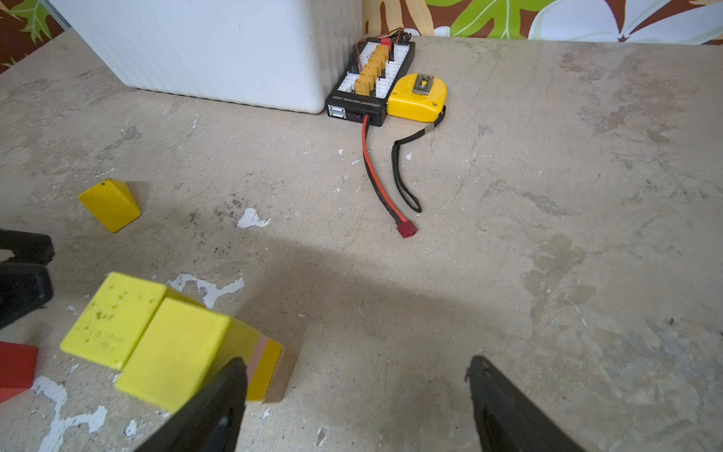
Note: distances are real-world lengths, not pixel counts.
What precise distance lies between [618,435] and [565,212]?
0.143m

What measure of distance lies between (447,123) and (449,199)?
0.096m

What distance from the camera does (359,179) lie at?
0.847ft

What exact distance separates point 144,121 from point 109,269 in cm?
20.0

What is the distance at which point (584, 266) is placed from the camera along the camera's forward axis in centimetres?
20.1

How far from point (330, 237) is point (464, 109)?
0.205m

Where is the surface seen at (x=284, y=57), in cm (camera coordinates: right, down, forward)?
(-7.4, -15.2, 25.0)

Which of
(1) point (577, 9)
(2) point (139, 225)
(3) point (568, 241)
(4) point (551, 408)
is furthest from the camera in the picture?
(1) point (577, 9)

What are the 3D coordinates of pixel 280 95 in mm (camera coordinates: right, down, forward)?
(-92, -138, 293)

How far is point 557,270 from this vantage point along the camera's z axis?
0.201 metres

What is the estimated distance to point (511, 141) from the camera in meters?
0.267

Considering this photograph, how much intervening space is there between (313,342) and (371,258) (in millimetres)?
74

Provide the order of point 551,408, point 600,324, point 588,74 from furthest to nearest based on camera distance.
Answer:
point 588,74 → point 600,324 → point 551,408

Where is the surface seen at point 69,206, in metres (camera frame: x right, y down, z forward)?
(-0.307, -0.019, 0.269)

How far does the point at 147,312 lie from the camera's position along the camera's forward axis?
9.9cm

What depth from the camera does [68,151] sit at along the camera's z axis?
0.313 m

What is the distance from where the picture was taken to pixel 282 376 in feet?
0.558

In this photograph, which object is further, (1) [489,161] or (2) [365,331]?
(1) [489,161]

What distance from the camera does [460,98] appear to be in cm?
30.7

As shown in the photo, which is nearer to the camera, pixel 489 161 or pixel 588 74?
pixel 489 161

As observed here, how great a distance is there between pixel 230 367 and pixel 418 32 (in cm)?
48.4

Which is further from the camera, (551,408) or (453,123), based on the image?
(453,123)

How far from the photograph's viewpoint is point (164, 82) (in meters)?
0.329
